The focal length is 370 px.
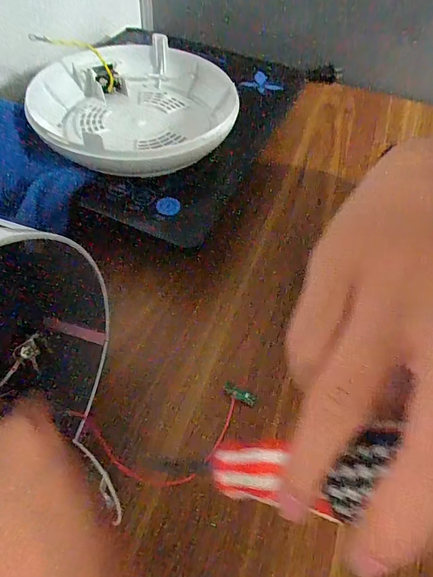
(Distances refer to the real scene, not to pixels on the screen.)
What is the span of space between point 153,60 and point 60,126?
5.66 inches

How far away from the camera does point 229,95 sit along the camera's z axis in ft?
1.337

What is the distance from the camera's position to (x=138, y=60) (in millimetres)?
437

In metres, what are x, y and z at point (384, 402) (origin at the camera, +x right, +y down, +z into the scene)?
(0.054, 0.037, 0.119)

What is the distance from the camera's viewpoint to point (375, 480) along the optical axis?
0.121m

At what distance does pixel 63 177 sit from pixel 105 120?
0.095 meters

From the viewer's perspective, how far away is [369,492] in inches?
4.80

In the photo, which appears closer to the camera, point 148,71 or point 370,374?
point 370,374

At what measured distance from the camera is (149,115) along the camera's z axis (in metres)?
0.405

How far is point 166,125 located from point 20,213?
0.173m

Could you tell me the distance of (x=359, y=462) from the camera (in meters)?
0.126

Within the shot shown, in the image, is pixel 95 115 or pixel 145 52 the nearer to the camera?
pixel 95 115

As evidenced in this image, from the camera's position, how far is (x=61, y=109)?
40.9 cm

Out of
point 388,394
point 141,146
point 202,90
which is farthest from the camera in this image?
point 202,90

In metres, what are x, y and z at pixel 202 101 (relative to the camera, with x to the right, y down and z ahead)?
(-0.017, -0.220, 0.431)

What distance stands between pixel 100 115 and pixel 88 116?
0.47 inches

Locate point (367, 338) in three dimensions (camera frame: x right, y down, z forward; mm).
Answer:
(52, 17, 126)

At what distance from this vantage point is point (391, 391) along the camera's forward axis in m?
0.119

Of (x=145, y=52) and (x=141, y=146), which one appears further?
(x=145, y=52)

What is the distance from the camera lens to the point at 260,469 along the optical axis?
0.524ft

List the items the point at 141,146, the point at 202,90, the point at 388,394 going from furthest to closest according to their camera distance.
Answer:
the point at 202,90
the point at 141,146
the point at 388,394

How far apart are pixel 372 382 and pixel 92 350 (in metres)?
0.224

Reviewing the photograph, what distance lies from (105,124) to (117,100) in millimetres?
60
